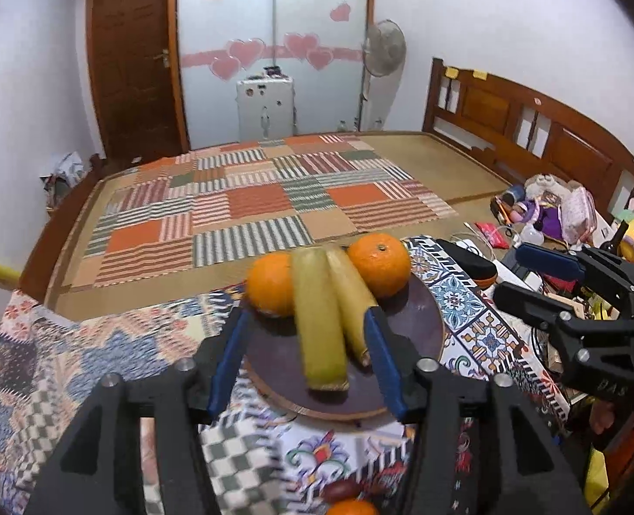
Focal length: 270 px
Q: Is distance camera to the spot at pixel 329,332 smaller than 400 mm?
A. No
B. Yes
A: B. Yes
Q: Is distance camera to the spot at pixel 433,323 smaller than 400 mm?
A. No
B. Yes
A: B. Yes
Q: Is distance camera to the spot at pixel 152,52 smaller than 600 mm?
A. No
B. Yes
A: A. No
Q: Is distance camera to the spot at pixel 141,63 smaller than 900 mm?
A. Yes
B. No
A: B. No
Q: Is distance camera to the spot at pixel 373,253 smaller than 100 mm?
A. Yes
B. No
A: B. No
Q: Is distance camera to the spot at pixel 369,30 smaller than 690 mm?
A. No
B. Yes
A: A. No
